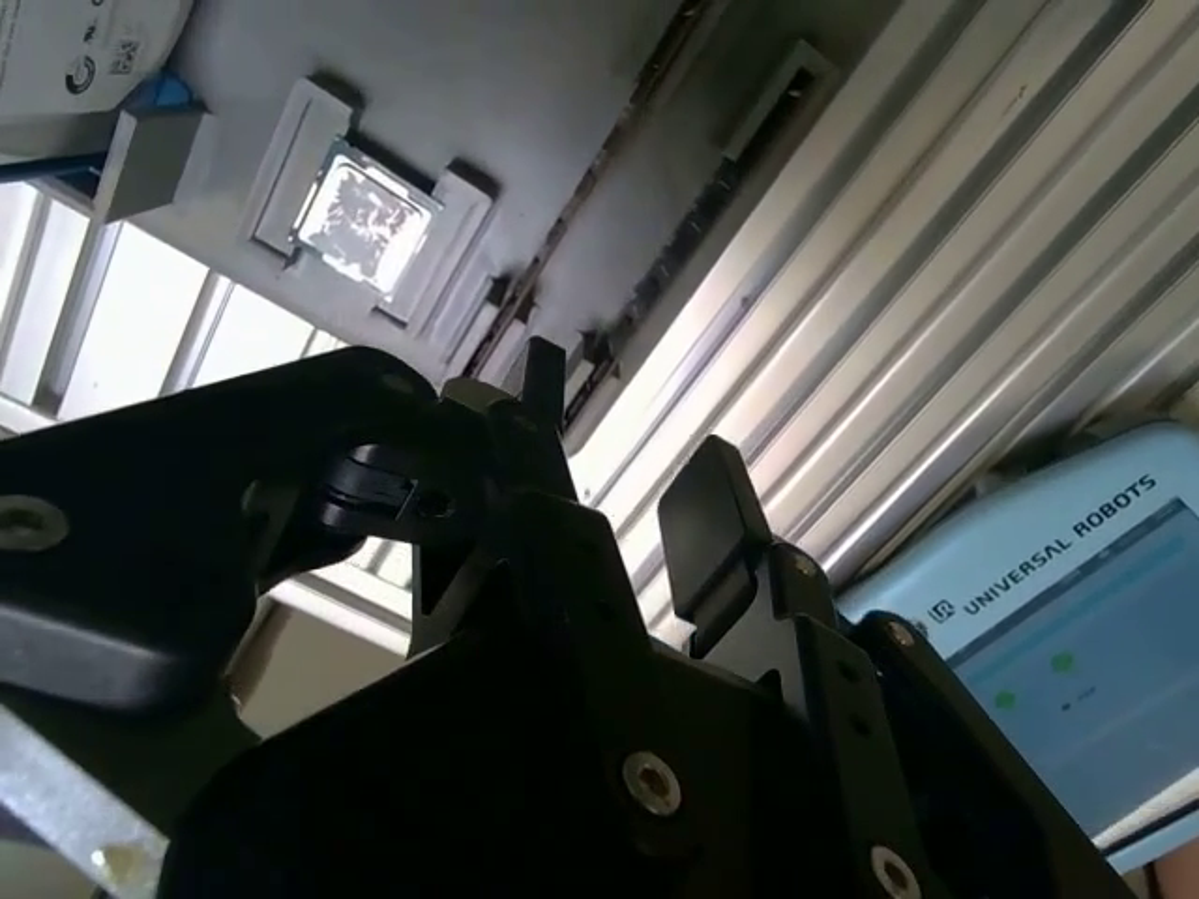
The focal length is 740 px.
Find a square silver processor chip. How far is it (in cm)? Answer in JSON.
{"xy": [364, 220], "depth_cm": 23.0}
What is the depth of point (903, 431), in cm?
28.6
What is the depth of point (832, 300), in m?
0.26
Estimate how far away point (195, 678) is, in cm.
6.4
